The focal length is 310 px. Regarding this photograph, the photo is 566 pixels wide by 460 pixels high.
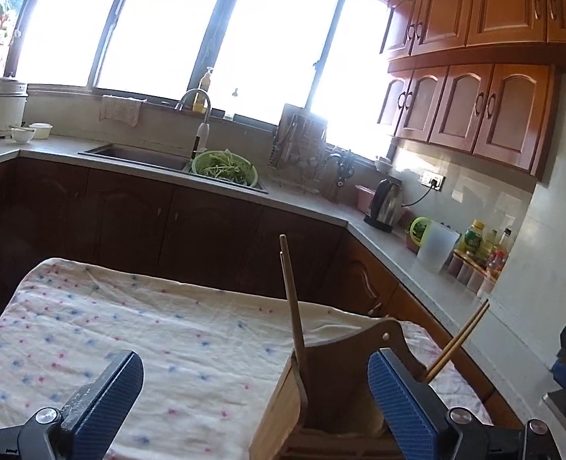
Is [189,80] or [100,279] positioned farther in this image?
[189,80]

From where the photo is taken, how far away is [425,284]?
2.750 ft

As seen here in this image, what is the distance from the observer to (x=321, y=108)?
186.6cm

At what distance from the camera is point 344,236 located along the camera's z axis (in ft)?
4.256

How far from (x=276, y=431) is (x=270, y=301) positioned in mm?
314

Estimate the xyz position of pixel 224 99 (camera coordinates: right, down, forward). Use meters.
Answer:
(-0.313, -0.751, 1.655)

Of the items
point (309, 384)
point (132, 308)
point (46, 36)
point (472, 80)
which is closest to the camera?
point (309, 384)

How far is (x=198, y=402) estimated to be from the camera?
0.301m

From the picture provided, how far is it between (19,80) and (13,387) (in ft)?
5.224

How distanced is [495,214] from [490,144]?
0.357m

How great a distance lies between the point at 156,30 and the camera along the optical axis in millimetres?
1503

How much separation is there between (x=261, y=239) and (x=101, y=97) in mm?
1186

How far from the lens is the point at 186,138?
1559 millimetres

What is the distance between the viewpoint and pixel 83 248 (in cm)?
110.7

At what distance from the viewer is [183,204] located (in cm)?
114.8

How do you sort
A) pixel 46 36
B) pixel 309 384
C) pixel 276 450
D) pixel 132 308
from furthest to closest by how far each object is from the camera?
1. pixel 46 36
2. pixel 132 308
3. pixel 309 384
4. pixel 276 450

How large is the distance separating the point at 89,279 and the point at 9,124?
51.14 inches

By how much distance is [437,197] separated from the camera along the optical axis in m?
1.555

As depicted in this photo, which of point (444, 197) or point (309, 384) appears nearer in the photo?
point (309, 384)

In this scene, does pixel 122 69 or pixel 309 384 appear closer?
pixel 309 384

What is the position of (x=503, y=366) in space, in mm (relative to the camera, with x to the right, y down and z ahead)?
(489, 272, 506)

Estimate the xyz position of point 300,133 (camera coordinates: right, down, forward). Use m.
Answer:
(0.092, -0.488, 1.528)

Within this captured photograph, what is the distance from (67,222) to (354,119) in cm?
173.5
